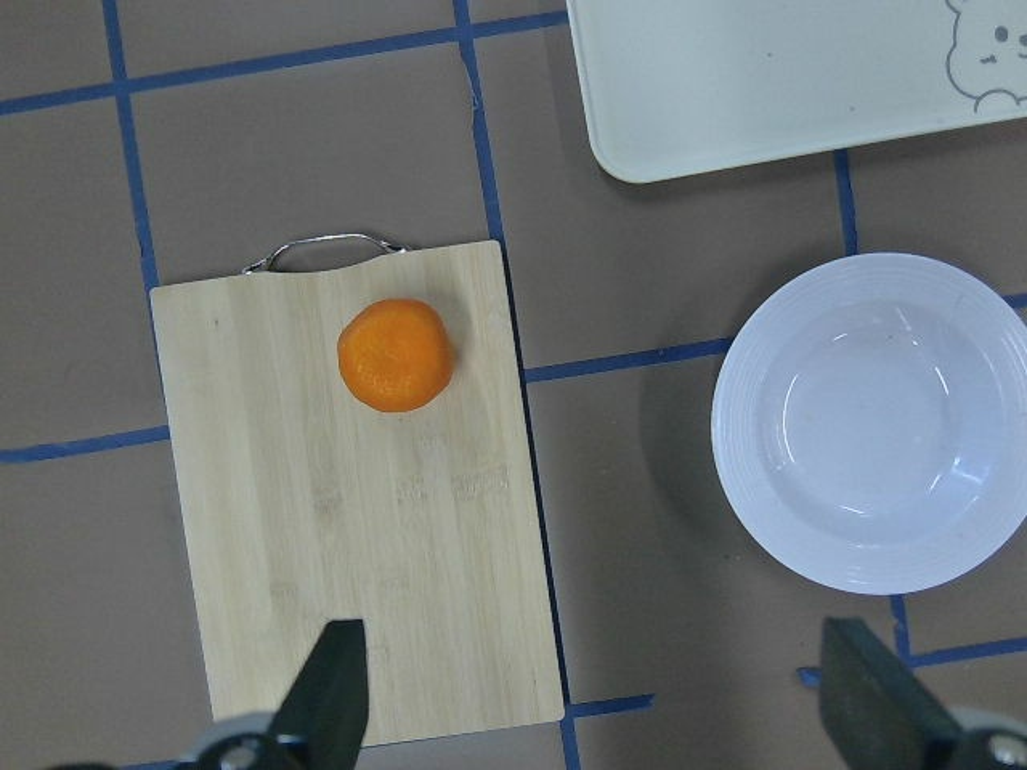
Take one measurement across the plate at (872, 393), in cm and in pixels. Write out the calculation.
Real size ≈ 22.4 cm
Opposite edges: (868, 254), (868, 592)
Size in pixels = 592 − 254 = 338 px
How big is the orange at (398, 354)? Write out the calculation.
Real size ≈ 6.9 cm
Opposite edges: (341, 377), (446, 335)
Size in pixels = √((446 − 341)² + (377 − 335)²) = 113 px
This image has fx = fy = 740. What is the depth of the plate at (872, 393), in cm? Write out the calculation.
Depth = focal length × real size ÷ size in pixels = 740 × 22.4 ÷ 338 = 49.0 cm
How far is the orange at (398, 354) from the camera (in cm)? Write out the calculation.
Depth = focal length × real size ÷ size in pixels = 740 × 6.9 ÷ 113 = 45.2 cm
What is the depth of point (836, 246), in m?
0.515
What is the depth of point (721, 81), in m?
0.508
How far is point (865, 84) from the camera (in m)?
0.507
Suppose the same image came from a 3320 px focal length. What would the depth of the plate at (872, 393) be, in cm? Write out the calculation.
Depth = focal length × real size ÷ size in pixels = 3320 × 22.4 ÷ 338 = 220.0 cm
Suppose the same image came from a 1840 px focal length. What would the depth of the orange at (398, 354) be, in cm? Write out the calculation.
Depth = focal length × real size ÷ size in pixels = 1840 × 6.9 ÷ 113 = 112.4 cm
